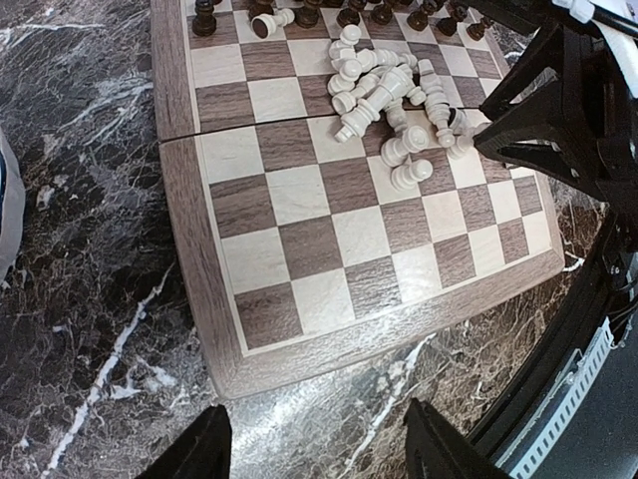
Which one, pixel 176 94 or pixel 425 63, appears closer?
pixel 176 94

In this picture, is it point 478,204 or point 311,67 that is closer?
point 311,67

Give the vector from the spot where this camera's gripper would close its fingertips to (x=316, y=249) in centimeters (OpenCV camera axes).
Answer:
(0.1, -4.9, 9.2)

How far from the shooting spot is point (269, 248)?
0.178 metres

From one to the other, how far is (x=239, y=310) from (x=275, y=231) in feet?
0.149

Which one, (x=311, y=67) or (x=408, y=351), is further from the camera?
(x=408, y=351)

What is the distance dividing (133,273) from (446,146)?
0.683 feet

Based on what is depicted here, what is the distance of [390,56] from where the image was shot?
19.1cm

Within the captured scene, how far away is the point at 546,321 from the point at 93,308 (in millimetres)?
360

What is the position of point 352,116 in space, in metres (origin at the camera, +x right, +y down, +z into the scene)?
(0.023, -0.069, 0.180)

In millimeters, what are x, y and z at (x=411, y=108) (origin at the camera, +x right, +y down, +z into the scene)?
(67, -88, 209)

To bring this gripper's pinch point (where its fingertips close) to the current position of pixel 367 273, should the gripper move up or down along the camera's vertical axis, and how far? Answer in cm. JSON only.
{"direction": "up", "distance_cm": 3.5}

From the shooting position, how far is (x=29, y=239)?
164 mm

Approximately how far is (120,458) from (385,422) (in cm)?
18.0

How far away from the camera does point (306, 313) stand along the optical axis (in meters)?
0.180

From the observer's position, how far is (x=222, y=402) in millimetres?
186

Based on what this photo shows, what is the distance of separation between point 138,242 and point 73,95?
11.6cm

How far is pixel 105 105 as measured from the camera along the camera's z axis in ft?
0.603

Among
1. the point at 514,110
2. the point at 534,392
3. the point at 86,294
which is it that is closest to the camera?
the point at 514,110

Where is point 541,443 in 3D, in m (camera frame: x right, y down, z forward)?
(0.231, 0.202, 0.246)

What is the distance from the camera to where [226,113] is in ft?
0.585

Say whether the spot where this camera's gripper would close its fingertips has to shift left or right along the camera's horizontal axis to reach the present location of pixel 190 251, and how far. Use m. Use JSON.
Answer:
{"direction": "left", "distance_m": 0.063}

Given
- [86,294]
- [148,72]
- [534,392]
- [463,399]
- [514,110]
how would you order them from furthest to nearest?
[534,392]
[463,399]
[148,72]
[86,294]
[514,110]

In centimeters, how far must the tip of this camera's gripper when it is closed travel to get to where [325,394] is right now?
11.9

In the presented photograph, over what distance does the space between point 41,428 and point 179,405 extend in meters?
0.104

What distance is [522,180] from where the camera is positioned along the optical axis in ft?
0.761

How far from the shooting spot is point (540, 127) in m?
0.113
